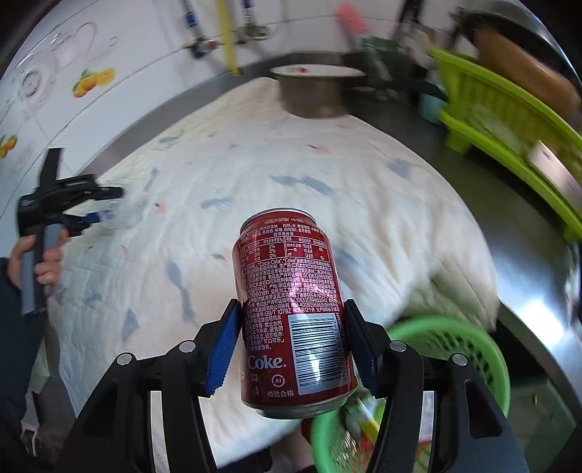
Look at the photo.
**Question:** Would you say pixel x=126, y=290 or pixel x=380, y=122 is farther from the camera? Reply in plain English.
**Answer:** It would be pixel x=380, y=122.

**Question:** Tell me the distance from the viewpoint to pixel x=377, y=372. Reply in plain English.
**Answer:** 6.6 cm from the camera.

**Question:** Checking: how far is pixel x=474, y=300 from my camera right now? Reply in plain English.
**Answer:** About 18.9 cm.

**Question:** Estimate the distance from the camera to pixel x=229, y=172. Reply in plain English.
**Answer:** 32.8 cm from the camera.

